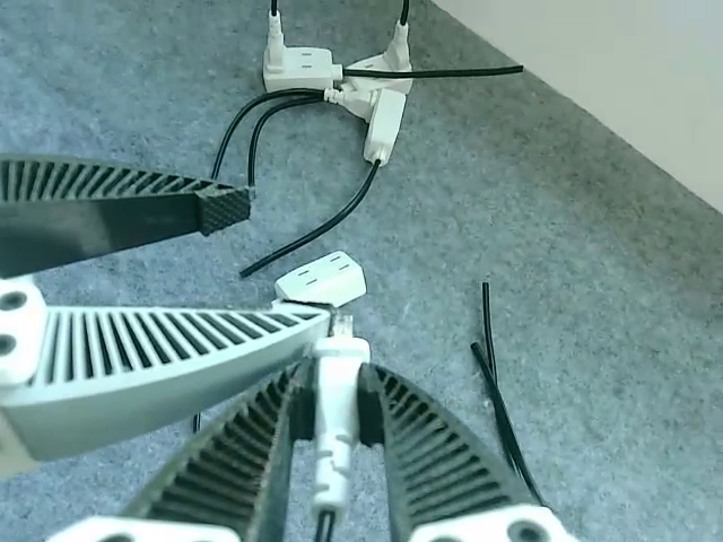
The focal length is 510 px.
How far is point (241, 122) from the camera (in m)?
0.361
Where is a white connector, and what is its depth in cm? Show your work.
Location: (289, 67)
Endpoints: (264, 51), (330, 51)
Size in pixels = 330 - 264 = 66 px
Real size ≈ 4.9 cm
Distance = focal length × real size / size in pixels = 510 × 4.9 / 66 = 37.9 cm
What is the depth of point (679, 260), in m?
0.402
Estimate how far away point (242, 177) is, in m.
0.342
